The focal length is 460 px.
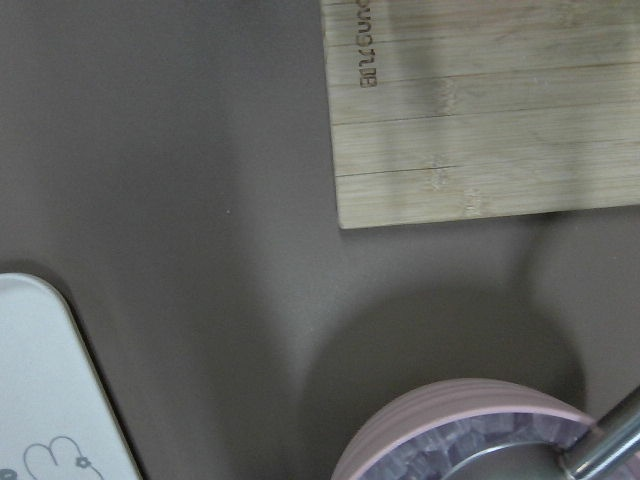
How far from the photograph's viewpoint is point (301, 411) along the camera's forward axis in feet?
1.07

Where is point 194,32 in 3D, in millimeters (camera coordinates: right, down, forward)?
(-76, -124, 277)

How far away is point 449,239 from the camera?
0.994 ft

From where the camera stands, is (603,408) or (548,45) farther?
(603,408)

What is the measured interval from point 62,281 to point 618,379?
1.269ft

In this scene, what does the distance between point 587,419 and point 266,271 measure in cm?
19.8

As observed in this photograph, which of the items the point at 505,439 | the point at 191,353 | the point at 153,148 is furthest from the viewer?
the point at 191,353

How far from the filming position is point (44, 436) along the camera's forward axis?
1.066 ft

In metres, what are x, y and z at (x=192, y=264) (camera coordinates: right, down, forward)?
(-0.085, 0.017, 0.304)

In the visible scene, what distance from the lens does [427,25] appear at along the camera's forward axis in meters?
0.27

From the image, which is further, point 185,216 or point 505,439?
point 185,216

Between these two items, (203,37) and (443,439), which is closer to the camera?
(443,439)

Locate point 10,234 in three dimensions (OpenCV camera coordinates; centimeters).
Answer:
(-20.3, -0.3, 30.1)

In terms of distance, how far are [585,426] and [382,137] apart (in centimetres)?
18.9

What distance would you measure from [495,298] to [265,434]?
0.19m

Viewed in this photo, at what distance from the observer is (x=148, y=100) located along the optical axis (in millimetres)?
285

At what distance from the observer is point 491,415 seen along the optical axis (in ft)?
0.79

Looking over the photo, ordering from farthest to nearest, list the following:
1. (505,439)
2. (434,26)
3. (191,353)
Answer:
(191,353) → (434,26) → (505,439)

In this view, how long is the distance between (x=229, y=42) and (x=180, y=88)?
4.1cm

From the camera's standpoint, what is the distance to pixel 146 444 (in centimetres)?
32.9

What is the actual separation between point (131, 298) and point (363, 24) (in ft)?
0.74

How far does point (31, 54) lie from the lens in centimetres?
27.9

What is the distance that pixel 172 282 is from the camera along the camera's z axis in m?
0.31
